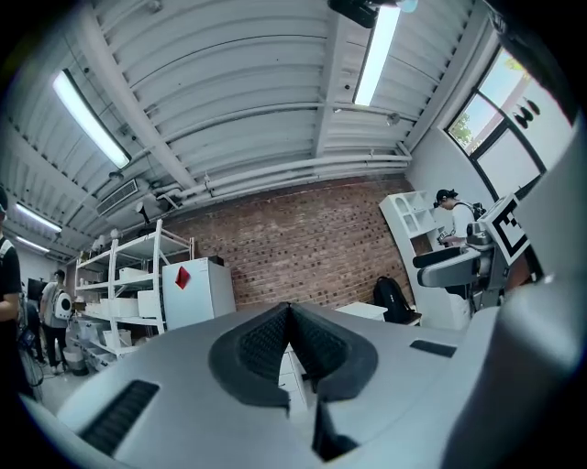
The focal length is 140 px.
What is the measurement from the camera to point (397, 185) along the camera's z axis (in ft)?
7.309

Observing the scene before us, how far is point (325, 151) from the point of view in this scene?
2008 mm

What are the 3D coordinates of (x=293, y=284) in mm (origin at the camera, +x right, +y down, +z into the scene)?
(14, 585, 1622)

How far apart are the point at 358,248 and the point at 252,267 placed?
1413 millimetres

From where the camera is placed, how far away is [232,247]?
1.753 metres

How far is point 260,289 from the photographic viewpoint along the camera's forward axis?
159.3 cm

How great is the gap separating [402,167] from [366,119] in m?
1.282

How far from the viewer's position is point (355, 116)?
4.900 feet

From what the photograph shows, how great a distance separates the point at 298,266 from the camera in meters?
1.696

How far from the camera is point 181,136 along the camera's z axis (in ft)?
3.830

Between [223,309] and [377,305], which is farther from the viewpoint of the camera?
[377,305]

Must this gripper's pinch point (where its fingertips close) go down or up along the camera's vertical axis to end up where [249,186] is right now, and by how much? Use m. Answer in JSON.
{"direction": "up", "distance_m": 0.727}

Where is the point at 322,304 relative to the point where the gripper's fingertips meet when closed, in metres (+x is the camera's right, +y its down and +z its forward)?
(0.357, 0.771, 1.438)

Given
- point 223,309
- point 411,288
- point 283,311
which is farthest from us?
point 411,288

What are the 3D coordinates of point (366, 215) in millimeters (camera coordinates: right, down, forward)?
(1135, -310, 1962)

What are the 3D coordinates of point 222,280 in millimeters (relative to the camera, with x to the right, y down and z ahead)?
(-714, 462, 1311)

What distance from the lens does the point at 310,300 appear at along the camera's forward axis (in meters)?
1.562

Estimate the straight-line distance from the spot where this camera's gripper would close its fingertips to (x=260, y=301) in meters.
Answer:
1.653

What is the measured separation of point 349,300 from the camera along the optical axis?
5.130ft

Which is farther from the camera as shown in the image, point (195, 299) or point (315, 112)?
point (315, 112)

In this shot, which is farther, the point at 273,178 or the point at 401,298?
the point at 273,178

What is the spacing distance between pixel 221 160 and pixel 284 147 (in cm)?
92.1

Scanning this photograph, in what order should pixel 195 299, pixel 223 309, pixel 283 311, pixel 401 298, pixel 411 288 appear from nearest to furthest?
pixel 283 311, pixel 195 299, pixel 223 309, pixel 401 298, pixel 411 288

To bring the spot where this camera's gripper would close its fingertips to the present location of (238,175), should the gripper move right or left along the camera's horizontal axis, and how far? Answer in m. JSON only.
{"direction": "left", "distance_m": 0.669}

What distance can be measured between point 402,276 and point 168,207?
143.98 inches

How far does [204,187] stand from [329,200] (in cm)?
174.7

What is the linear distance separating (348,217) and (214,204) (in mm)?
2032
